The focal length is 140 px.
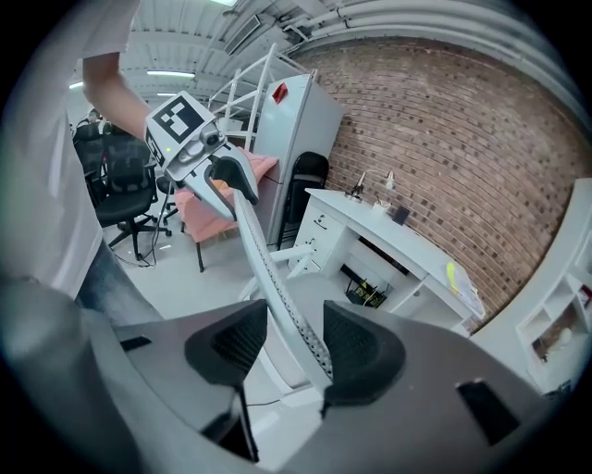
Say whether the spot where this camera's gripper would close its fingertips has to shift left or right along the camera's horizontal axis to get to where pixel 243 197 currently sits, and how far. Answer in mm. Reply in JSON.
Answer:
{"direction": "left", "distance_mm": 84}

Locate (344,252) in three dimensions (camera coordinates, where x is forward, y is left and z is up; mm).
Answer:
(1161, -409, -162)

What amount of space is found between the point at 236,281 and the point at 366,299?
1.16 m

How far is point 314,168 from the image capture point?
1.19 m

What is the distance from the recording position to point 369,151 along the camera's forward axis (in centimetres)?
106.5

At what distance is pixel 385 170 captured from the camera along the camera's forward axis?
1.02 metres

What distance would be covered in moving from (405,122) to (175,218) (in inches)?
100.40

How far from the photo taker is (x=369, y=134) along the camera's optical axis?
1.02 metres

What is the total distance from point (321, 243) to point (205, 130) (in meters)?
0.90

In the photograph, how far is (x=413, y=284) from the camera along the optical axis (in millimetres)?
630

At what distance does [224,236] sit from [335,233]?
1157 mm

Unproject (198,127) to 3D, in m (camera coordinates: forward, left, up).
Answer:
(0.143, 0.139, 0.150)

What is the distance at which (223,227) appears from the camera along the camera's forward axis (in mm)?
1031

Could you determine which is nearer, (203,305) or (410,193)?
(203,305)

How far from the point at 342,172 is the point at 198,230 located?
4.539 ft

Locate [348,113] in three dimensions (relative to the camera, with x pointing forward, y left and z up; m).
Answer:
(1.087, -0.508, 1.197)

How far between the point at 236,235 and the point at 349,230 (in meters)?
1.17

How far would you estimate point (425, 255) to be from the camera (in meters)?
0.61

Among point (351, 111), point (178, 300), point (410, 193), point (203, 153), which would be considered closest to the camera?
point (203, 153)

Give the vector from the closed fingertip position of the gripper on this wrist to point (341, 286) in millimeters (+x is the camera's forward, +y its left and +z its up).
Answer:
(1174, -443, -466)

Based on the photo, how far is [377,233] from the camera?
647 mm

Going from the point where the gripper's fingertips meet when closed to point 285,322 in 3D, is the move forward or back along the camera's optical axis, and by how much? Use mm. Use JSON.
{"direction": "back", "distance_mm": 27}

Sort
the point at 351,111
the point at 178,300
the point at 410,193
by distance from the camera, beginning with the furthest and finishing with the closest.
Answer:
the point at 351,111 → the point at 410,193 → the point at 178,300

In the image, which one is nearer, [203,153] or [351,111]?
[203,153]

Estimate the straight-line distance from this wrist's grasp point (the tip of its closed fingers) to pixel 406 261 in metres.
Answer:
0.72

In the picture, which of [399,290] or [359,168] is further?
[359,168]

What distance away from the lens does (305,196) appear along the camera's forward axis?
4.198 feet
